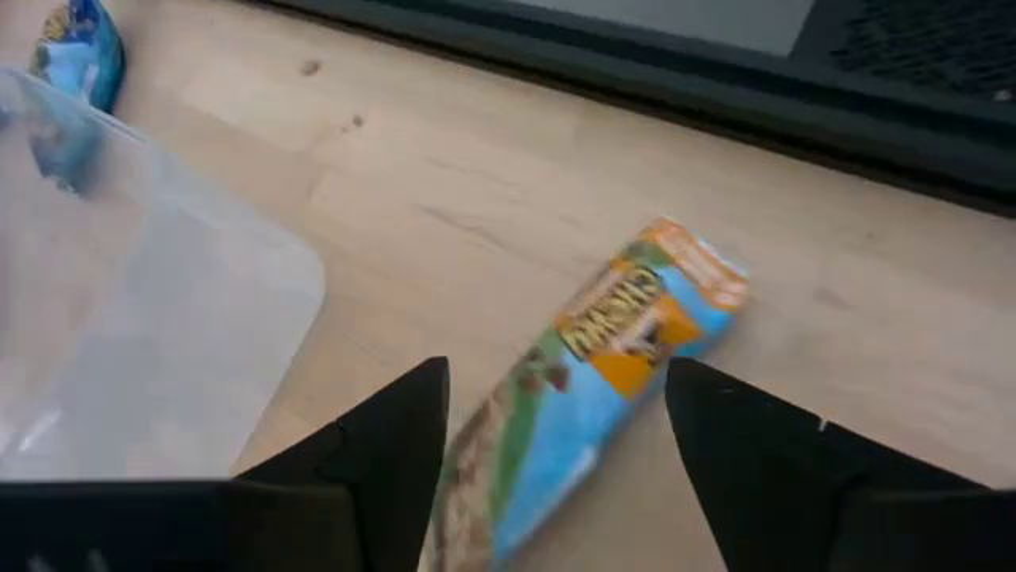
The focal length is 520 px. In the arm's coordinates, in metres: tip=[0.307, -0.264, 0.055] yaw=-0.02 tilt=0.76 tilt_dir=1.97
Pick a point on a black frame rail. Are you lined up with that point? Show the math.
Black frame rail: at (667, 80)
Where the gripper would land if lowered vertically: (595, 394)
Offset right in the image ≈ 0.028 m
Offset up in the image ≈ 0.099 m
Image right, in the arm's axes = (cos(yaw), sin(yaw)) = (cos(-0.02), sin(-0.02)) = (1.000, -0.020)
Image up, in the arm's axes = (-sin(yaw), cos(yaw)) = (0.020, 1.000)
Move = offset right × image right + offset up × image up = 0.028 × (1.000, -0.020) + 0.099 × (0.020, 1.000) = (0.030, 0.098) m
Target = tip + move = (0.307, -0.264) + (0.030, 0.098) = (0.337, -0.166) m
Distance to move = √(0.030² + 0.098²) = 0.102 m
Lined up (within 0.02 m)? 0.102 ≥ 0.02, so no
